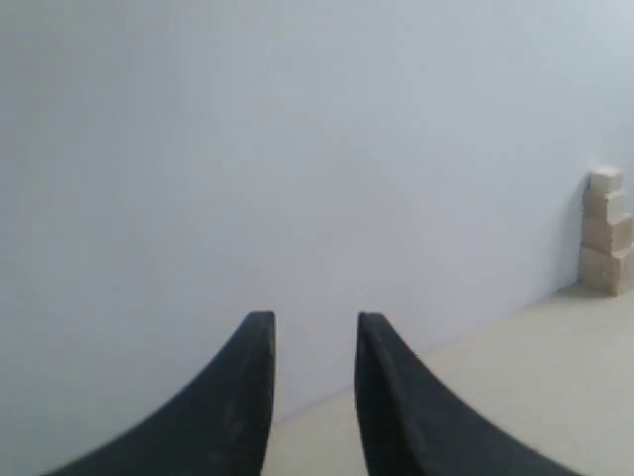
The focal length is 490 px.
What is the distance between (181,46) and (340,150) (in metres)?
0.24

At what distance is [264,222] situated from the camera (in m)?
0.65

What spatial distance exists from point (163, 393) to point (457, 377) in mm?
464

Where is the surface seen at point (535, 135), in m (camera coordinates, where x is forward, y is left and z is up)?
(0.810, -0.363, 0.133)

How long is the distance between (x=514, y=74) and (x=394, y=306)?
407 millimetres

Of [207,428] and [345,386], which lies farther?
[345,386]

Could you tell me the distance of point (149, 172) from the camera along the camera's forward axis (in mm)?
558

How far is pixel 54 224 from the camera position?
535mm

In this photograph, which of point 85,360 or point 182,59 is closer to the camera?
point 182,59

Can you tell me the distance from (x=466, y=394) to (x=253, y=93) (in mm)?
562

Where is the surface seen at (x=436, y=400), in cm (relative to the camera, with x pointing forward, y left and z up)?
(7.9, -2.0, -3.0)

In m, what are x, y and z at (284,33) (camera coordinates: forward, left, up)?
(0.569, 0.035, 0.212)

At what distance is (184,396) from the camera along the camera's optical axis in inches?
3.03

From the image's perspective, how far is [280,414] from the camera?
77.6 cm

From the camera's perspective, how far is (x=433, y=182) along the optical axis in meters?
0.75

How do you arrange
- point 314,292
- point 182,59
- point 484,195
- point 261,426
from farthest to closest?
point 484,195 > point 314,292 > point 182,59 > point 261,426

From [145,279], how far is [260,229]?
0.15 m

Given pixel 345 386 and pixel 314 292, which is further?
pixel 345 386

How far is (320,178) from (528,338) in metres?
0.51

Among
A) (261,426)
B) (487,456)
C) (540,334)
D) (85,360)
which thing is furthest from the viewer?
(540,334)

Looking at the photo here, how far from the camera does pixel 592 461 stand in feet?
2.07

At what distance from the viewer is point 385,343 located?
99mm

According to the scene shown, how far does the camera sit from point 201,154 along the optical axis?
1.895ft
